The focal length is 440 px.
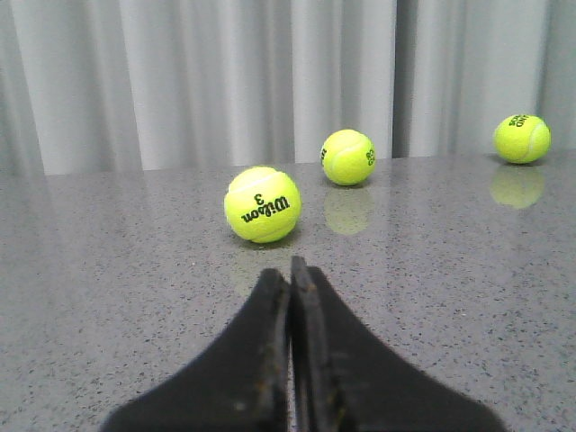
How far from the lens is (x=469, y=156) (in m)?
0.652

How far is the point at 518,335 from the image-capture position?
10.23 inches

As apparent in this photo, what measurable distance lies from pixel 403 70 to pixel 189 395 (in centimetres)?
65.5

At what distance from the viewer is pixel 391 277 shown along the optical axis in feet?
1.082

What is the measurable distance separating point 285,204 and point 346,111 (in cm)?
34.5

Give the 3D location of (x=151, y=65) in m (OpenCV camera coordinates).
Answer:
(-0.192, -0.183, 0.622)

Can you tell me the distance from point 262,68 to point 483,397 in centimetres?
52.8

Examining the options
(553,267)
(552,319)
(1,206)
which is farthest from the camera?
(1,206)

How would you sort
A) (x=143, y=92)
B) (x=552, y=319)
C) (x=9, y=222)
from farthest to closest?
1. (x=143, y=92)
2. (x=9, y=222)
3. (x=552, y=319)

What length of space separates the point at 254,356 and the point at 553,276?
316 millimetres

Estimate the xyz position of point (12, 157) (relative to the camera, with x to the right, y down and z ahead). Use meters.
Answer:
(-0.418, -0.058, 0.673)

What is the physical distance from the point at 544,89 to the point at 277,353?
2.406 feet

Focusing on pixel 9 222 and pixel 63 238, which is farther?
pixel 9 222

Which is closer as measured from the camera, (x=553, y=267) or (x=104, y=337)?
(x=104, y=337)

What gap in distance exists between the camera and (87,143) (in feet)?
2.179

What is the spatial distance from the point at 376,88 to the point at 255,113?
0.182 m

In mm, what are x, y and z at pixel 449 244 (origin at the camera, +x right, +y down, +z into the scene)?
(137, 41, 377)

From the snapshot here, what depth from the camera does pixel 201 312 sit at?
0.298 meters

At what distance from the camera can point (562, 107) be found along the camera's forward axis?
68.7cm

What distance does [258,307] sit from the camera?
96 mm

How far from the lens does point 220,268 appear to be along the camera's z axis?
355 millimetres

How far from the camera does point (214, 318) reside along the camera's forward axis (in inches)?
11.44

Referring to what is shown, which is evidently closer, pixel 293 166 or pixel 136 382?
pixel 136 382
